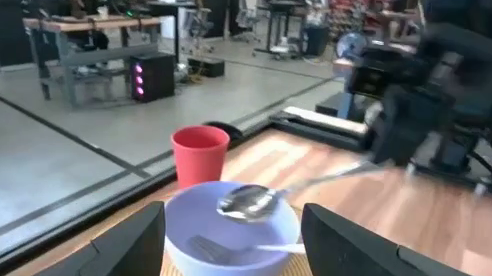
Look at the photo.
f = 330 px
From the camera's view, the hand is located, with respect to the red cup, on the right.
Pushing the lavender bowl at (251, 271) to the red cup moves it, in depth from the camera, farther
The lavender bowl at (251, 271) is the target; the vertical direction the red cup needs to travel in the image is down.
